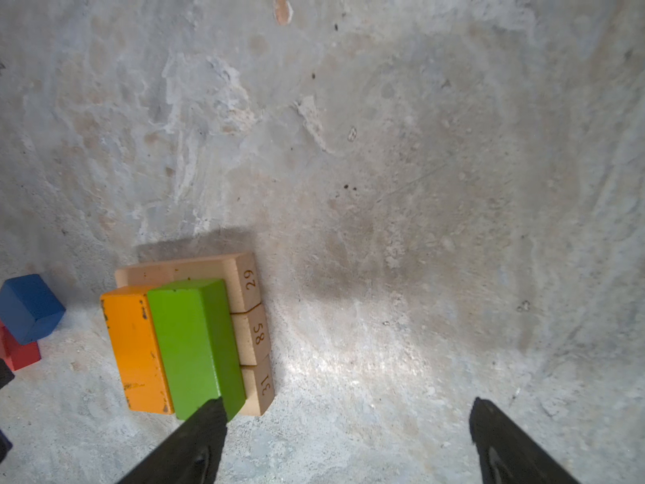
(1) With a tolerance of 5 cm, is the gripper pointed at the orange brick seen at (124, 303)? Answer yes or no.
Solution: no
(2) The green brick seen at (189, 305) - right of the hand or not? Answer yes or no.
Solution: no
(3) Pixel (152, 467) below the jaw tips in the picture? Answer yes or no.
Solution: Yes.
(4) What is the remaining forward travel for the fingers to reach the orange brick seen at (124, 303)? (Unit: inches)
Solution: Around 1.7 in to go.
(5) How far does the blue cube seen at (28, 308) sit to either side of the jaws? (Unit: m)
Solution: 0.192 m left or so.
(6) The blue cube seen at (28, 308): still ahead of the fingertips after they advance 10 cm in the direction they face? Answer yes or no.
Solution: no
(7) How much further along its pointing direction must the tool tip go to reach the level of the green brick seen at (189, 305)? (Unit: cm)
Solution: 3.4 cm from the fingertips.
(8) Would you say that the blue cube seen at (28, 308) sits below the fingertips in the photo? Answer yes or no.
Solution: No.
